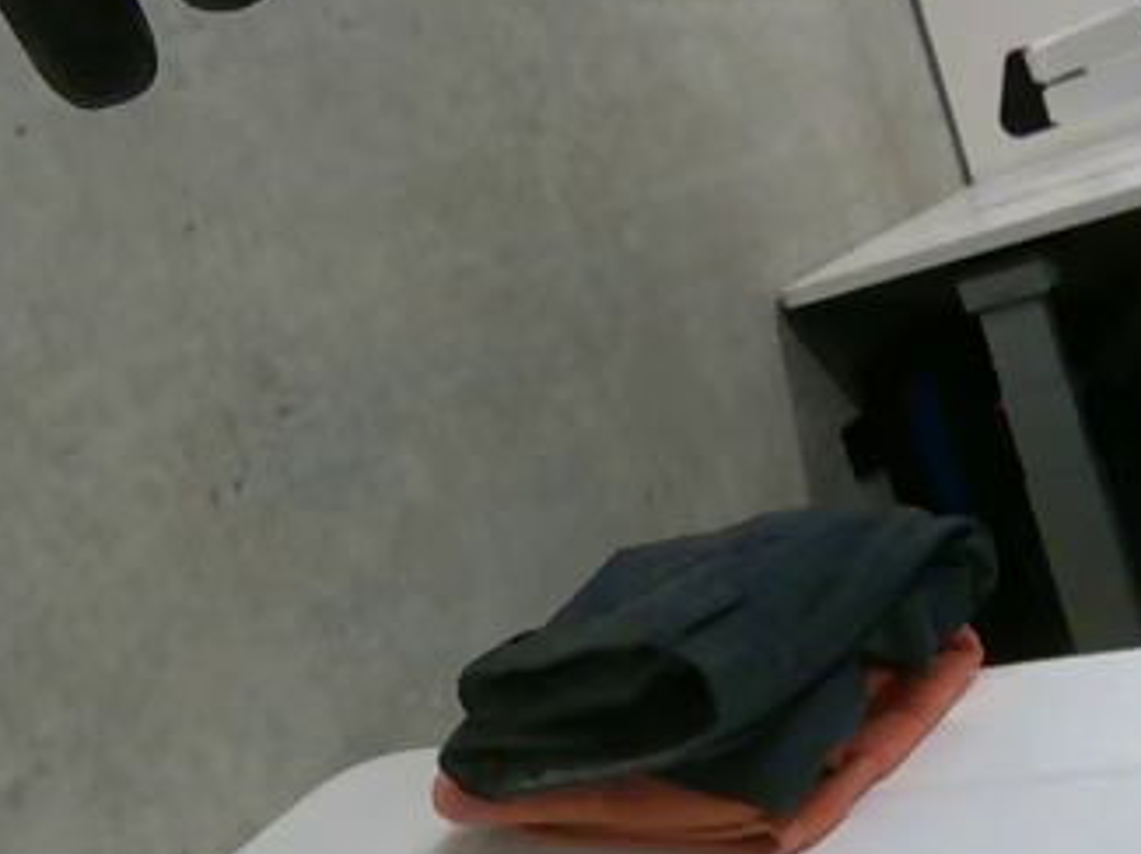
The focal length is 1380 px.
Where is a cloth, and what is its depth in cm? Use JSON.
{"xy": [705, 663], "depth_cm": 56.0}
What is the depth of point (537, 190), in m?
1.345
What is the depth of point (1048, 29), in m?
2.496
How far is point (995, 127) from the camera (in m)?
2.564
